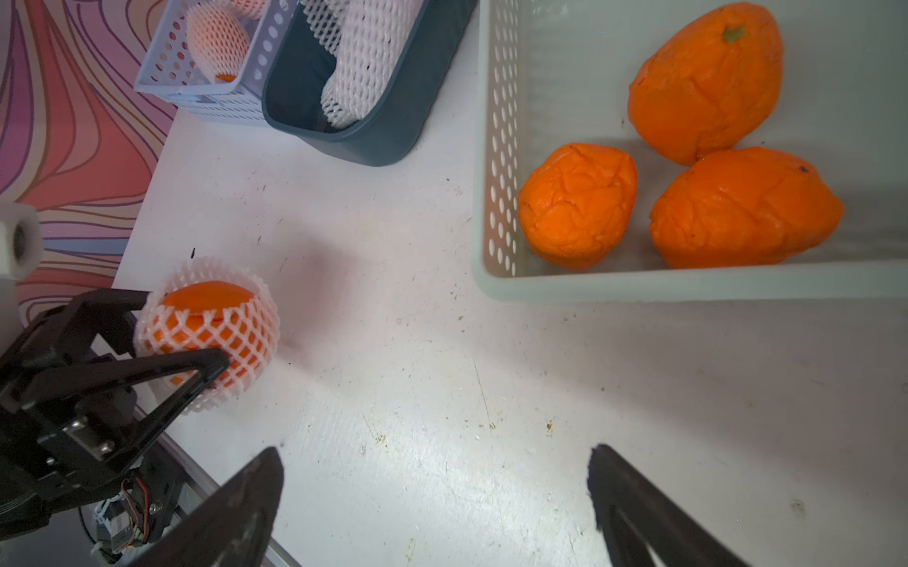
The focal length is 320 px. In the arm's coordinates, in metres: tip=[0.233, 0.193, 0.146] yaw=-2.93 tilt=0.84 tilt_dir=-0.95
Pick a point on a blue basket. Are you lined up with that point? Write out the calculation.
Blue basket: pixel (376, 140)
Where the gripper would land if it went straight down: (521, 420)
Offset right in the picture ≈ -0.098 m
Offset up in the picture ≈ 0.204 m
Picture right, in the arm's axes = (cos(yaw), sin(yaw)) = (cos(-2.93), sin(-2.93)) = (-0.978, -0.210)
Picture up, in the arm's axes = (-sin(yaw), cos(yaw)) = (0.210, -0.978)
Move = offset right × picture right + offset up × picture up = -0.098 × (-0.978, -0.210) + 0.204 × (0.210, -0.978) = (0.139, -0.179) m
Target = tip + move = (0.233, 0.193) + (0.139, -0.179) = (0.372, 0.014) m
Distance to move = √(0.139² + (-0.179)²) = 0.227 m
Lined up (within 0.02 m)? 0.227 ≥ 0.02, so no
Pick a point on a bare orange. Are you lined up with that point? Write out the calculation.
Bare orange: pixel (578, 195)
Where the gripper would land if it went straight down: (521, 420)
Offset right in the picture ≈ 0.049 m
Offset up in the picture ≈ 0.113 m
Picture right, in the arm's axes = (cos(yaw), sin(yaw)) = (cos(-2.93), sin(-2.93)) = (-0.978, -0.210)
Picture up, in the arm's axes = (-sin(yaw), cos(yaw)) = (0.210, -0.978)
Move = offset right × picture right + offset up × picture up = 0.049 × (-0.978, -0.210) + 0.113 × (0.210, -0.978) = (-0.024, -0.121) m
Target = tip + move = (0.233, 0.193) + (-0.024, -0.121) = (0.209, 0.072) m
Distance to move = √((-0.024)² + (-0.121)²) = 0.123 m
Lined up (within 0.02 m)? 0.123 ≥ 0.02, so no
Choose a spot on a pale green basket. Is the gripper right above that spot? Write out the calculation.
Pale green basket: pixel (563, 54)
Where the gripper would land if it went straight down: (521, 420)
Offset right in the picture ≈ 0.053 m
Offset up in the picture ≈ 0.260 m
Picture right, in the arm's axes = (cos(yaw), sin(yaw)) = (cos(-2.93), sin(-2.93)) = (-0.978, -0.210)
Picture up, in the arm's axes = (-sin(yaw), cos(yaw)) = (0.210, -0.978)
Move = offset right × picture right + offset up × picture up = 0.053 × (-0.978, -0.210) + 0.260 × (0.210, -0.978) = (0.003, -0.265) m
Target = tip + move = (0.233, 0.193) + (0.003, -0.265) = (0.236, -0.072) m
Distance to move = √(0.003² + (-0.265)²) = 0.265 m
Lined up (within 0.02 m)? 0.265 ≥ 0.02, so no
